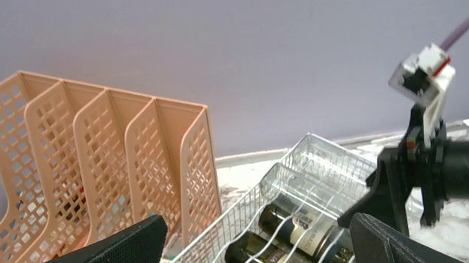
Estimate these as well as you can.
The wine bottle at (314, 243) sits 41 centimeters from the gripper's fingertips.
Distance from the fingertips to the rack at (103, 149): 44 centimeters.
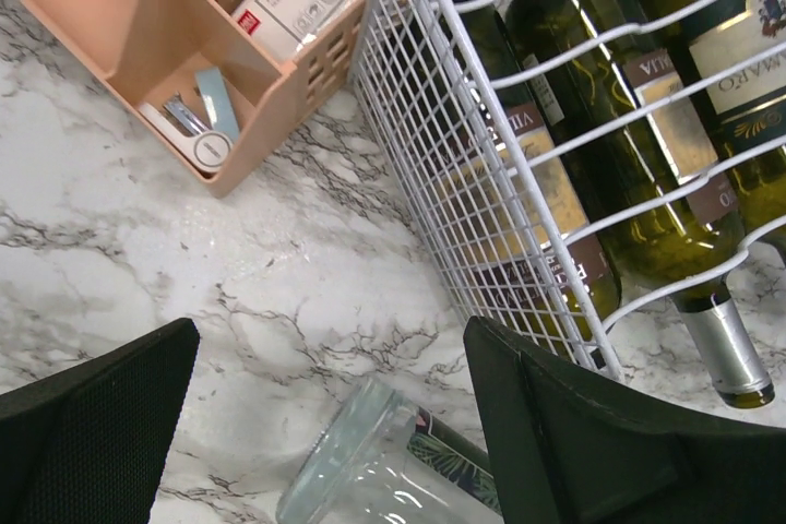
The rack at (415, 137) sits 14 centimeters from the gripper's fingertips.
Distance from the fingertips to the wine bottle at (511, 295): 11 centimeters.
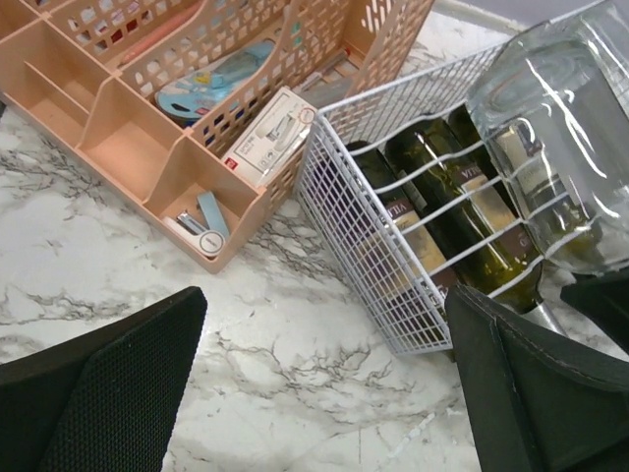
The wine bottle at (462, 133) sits 37 centimeters from the gripper's fingertips.
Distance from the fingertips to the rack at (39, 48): 39 centimeters.
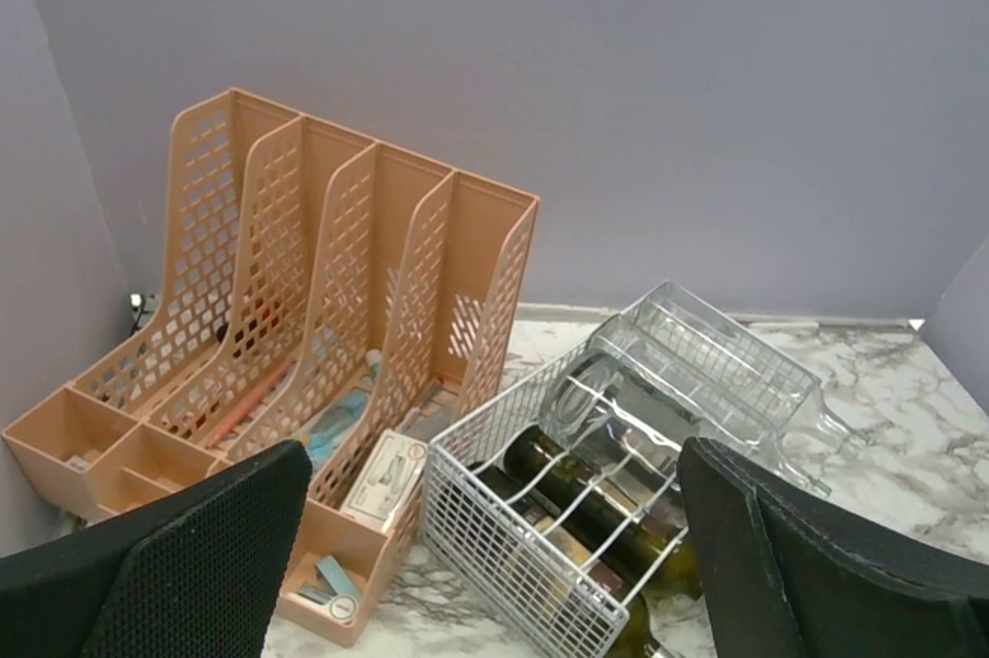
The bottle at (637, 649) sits 44 centimeters from the gripper's fingertips.
